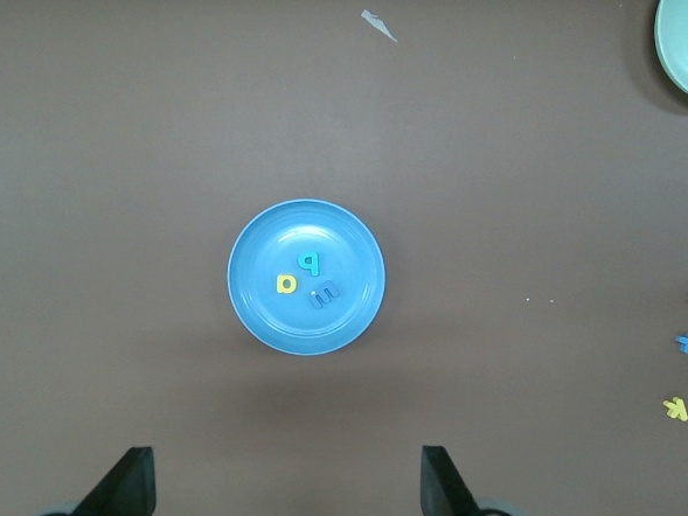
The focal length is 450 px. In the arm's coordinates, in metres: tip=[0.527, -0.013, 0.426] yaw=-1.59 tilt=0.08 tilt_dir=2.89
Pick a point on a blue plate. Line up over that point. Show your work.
Blue plate: pixel (305, 263)
Spot straight below the gripper: (315, 279)
Offset right in the picture: about -0.012 m
Offset up in the picture: about 0.022 m
Picture right, in the arm's axes = (cos(yaw), sin(yaw)) = (cos(-1.59), sin(-1.59)) = (-0.019, -1.000)
Picture up, in the arm's axes = (-sin(yaw), cos(yaw)) = (1.000, -0.019)
Move = offset right * picture right + offset up * picture up = -0.012 * (-0.019, -1.000) + 0.022 * (1.000, -0.019) = (0.022, 0.012) m
Goal = tip + move = (0.527, -0.013) + (0.022, 0.012) = (0.549, -0.001) m
Distance to move = sqrt(0.022^2 + 0.012^2) = 0.025 m
Lined up before the move (within 0.02 m)? 0.025 >= 0.02, so no
